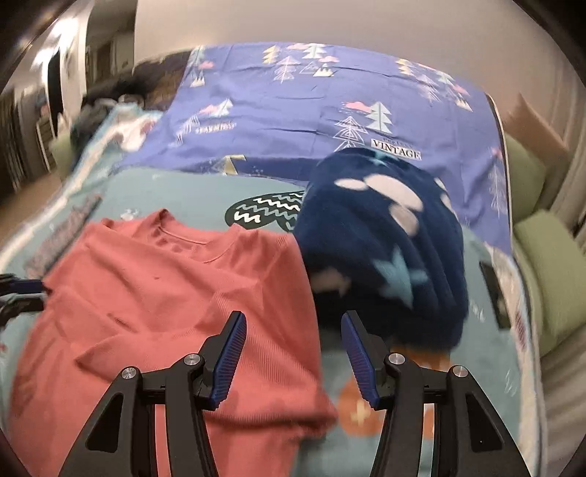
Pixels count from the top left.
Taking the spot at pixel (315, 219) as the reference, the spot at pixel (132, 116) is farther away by 21 in.
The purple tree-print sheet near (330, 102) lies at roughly 25 in from the camera.
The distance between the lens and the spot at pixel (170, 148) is 25 in.
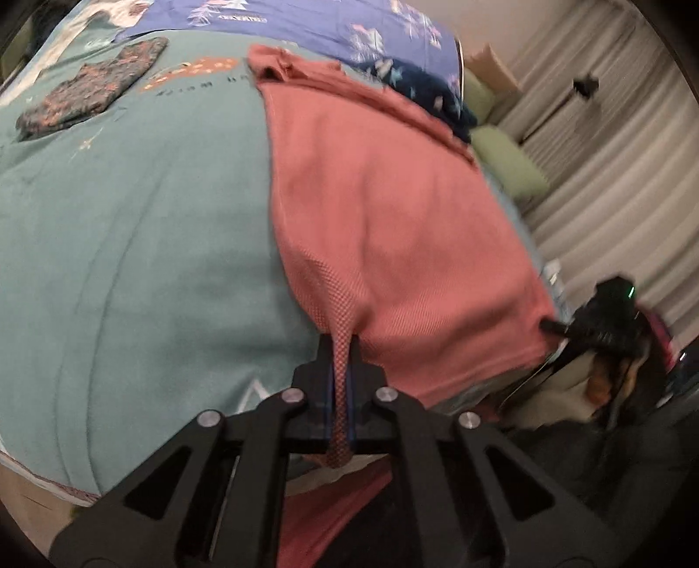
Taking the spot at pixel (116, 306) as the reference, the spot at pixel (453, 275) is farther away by 4 in.
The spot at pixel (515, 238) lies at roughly 13 in from the camera.
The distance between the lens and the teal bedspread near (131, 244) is 5 in.
